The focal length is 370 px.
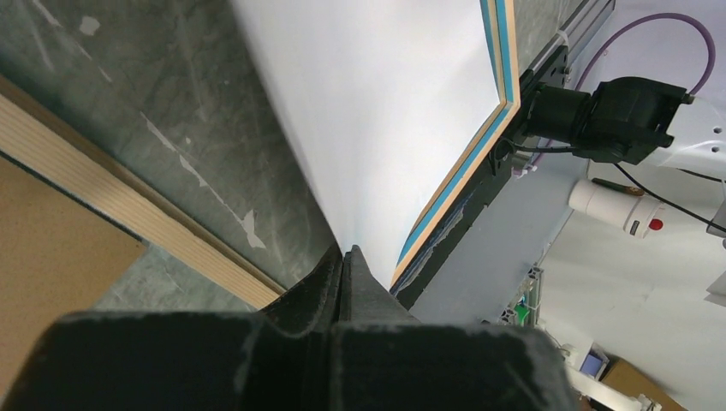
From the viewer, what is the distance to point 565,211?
868 millimetres

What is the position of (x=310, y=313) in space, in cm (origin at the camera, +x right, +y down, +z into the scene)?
(-1.1, 2.3, 7.9)

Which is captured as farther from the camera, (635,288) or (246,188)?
(635,288)

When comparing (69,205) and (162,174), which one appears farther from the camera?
(162,174)

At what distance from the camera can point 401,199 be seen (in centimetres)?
34.7

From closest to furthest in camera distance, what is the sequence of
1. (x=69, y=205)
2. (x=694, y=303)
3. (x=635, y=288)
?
1. (x=69, y=205)
2. (x=694, y=303)
3. (x=635, y=288)

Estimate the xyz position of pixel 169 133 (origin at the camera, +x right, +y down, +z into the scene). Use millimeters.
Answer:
(-95, -37, 181)

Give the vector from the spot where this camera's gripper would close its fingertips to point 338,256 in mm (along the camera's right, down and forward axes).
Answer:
(-2, -1, -22)

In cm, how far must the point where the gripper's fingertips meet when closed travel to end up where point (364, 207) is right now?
16.4

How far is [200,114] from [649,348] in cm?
208.2

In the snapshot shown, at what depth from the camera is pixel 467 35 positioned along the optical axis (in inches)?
12.96

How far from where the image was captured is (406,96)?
0.980 feet

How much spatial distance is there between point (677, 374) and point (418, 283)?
6.275ft

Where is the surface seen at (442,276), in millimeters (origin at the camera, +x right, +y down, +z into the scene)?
(103, 88, 476)

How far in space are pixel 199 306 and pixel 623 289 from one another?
168.6cm

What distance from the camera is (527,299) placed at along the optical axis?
0.882 meters

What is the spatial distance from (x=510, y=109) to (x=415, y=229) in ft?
0.578

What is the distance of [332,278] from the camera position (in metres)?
0.105

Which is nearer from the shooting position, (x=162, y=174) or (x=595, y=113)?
(x=162, y=174)

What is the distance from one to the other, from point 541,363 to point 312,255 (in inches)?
10.41

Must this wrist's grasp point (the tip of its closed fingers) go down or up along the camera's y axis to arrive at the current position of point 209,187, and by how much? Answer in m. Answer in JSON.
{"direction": "up", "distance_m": 0.029}

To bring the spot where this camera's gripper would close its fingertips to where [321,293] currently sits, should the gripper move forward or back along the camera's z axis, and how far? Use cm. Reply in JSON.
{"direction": "back", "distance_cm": 5.6}

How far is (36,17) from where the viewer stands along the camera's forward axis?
134 millimetres

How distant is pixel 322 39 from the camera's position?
225mm

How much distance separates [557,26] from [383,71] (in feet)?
1.102

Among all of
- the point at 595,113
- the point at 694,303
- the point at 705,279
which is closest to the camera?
the point at 595,113

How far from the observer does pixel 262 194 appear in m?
0.235
